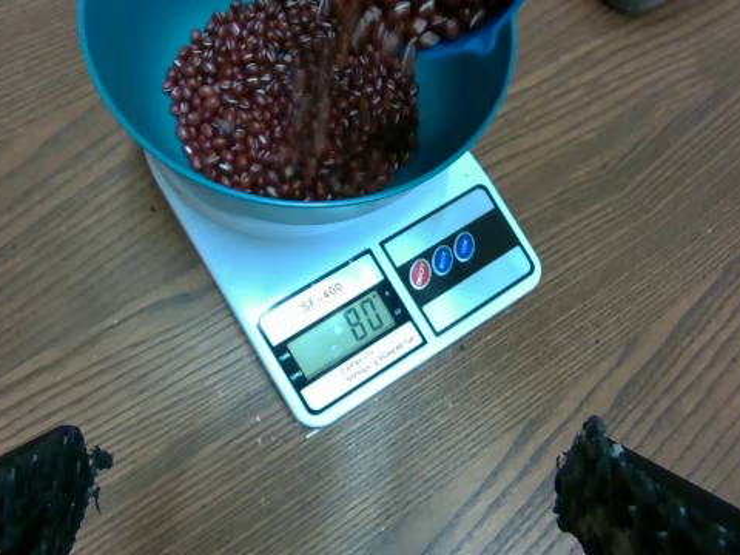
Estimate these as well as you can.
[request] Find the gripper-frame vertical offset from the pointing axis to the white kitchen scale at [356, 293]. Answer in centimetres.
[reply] down 4.4 cm
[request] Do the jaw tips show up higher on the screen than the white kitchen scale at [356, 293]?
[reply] no
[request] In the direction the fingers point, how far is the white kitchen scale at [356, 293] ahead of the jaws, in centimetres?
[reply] 15.0 cm
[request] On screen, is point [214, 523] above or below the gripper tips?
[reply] below
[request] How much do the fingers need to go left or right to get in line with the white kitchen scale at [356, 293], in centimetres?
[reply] right 1.0 cm
